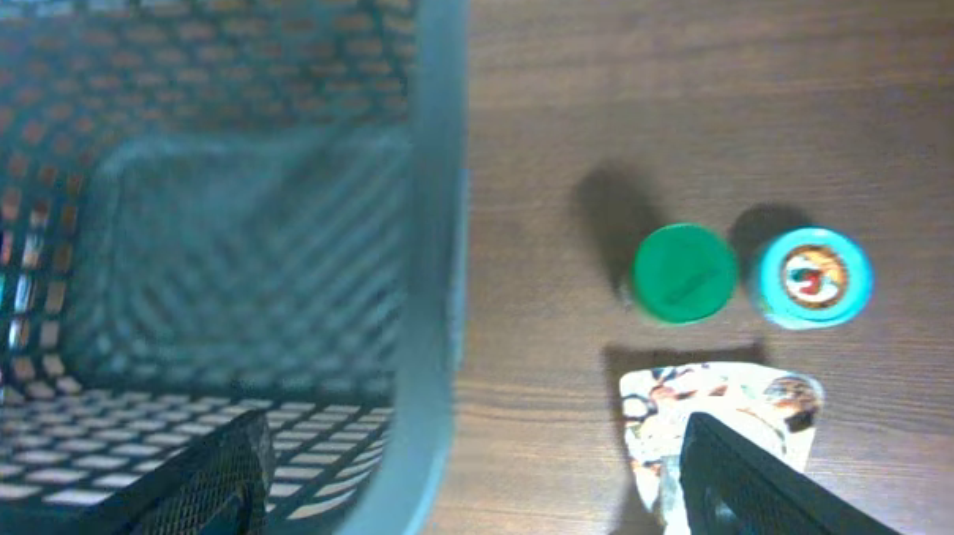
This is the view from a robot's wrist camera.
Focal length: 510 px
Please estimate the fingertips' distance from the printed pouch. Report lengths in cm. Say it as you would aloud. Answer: thirty-five centimetres
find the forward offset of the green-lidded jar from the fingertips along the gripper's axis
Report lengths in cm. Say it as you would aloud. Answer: twenty-three centimetres
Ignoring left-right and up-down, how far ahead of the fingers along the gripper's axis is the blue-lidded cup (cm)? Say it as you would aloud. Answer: twenty-six centimetres
